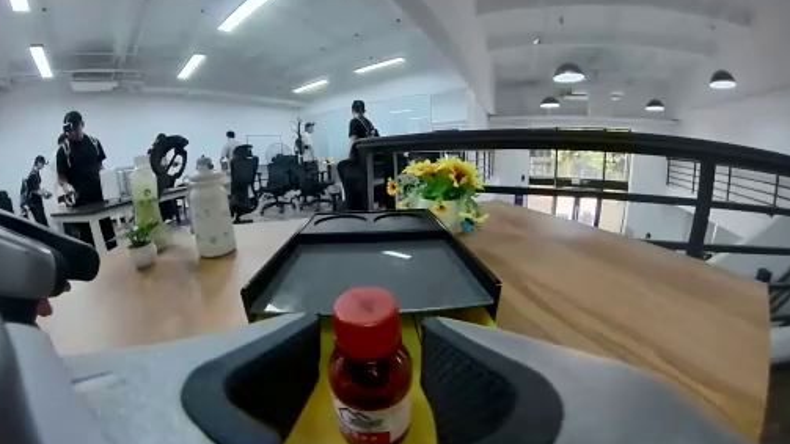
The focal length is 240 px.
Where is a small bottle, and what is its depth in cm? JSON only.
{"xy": [369, 374], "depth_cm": 9.2}
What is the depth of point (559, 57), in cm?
383.1
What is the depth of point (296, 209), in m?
4.340
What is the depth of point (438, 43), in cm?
221.6
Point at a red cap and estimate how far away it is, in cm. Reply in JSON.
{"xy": [363, 311], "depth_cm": 9.8}
